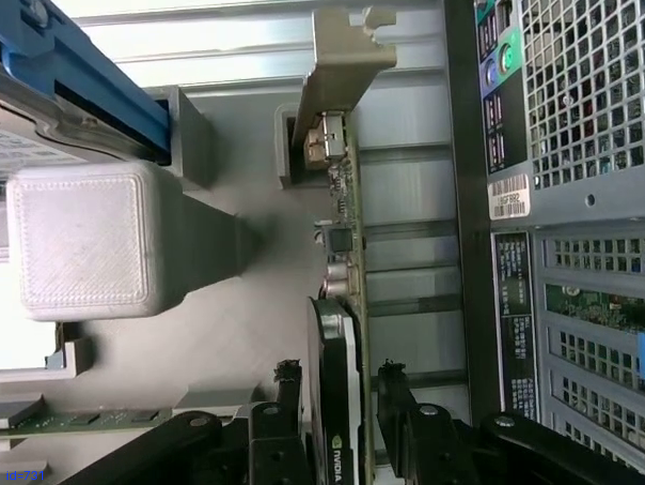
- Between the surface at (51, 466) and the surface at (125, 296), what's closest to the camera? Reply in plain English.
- The surface at (125, 296) is nearer.
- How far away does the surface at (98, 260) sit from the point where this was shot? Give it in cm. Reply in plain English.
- Approximately 7.3 cm.
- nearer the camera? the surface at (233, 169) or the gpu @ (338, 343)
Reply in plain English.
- The closer one is the gpu @ (338, 343).
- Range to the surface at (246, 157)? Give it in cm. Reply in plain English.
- I'd say 21.6 cm.
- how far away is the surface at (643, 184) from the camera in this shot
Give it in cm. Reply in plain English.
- I'd estimate 11.0 cm.
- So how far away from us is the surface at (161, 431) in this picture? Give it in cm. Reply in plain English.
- The surface at (161, 431) sits about 9.2 cm away.
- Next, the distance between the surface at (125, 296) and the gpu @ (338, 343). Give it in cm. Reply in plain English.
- The distance is about 8.0 cm.
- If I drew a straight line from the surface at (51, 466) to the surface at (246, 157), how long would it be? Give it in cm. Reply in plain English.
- Just about 18.8 cm.
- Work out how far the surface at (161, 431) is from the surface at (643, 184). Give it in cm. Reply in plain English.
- The distance is about 13.4 cm.
